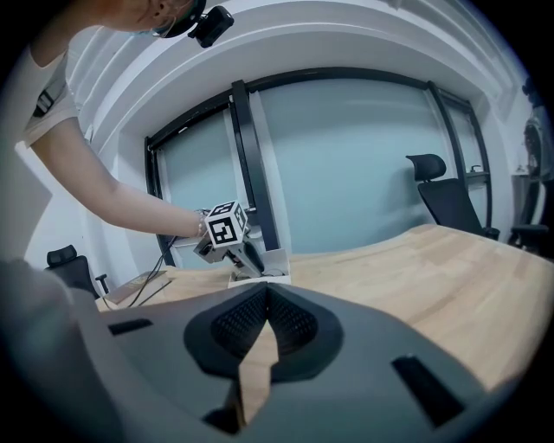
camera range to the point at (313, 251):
789 mm
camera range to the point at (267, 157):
735 mm
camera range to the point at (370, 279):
229 mm
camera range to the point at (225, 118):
726 mm
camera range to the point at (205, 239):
304 mm
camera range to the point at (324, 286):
256 mm
